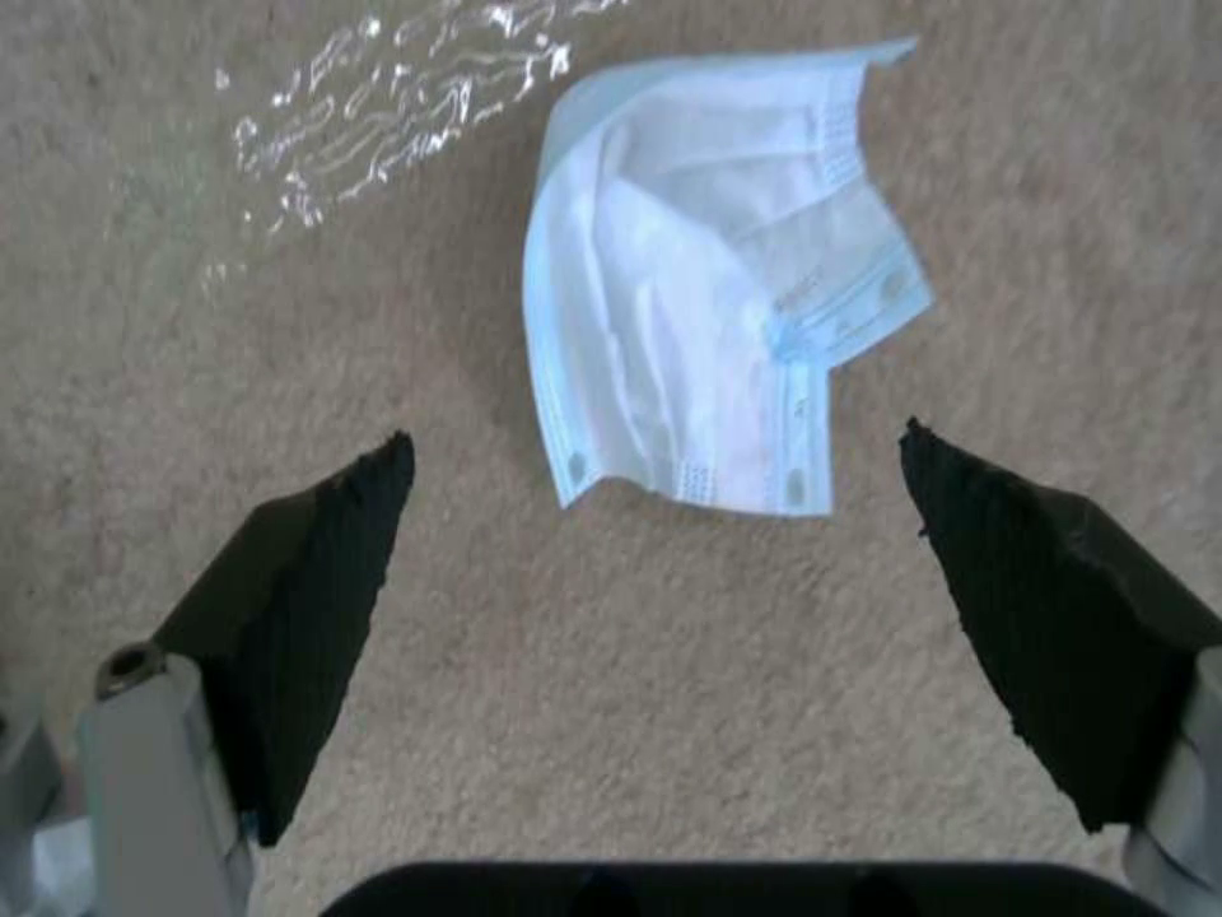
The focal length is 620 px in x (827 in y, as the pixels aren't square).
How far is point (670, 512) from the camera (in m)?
0.201
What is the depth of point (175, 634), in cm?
7.4
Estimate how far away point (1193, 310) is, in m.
0.205
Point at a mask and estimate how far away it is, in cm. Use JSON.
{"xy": [713, 317], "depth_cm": 16.4}
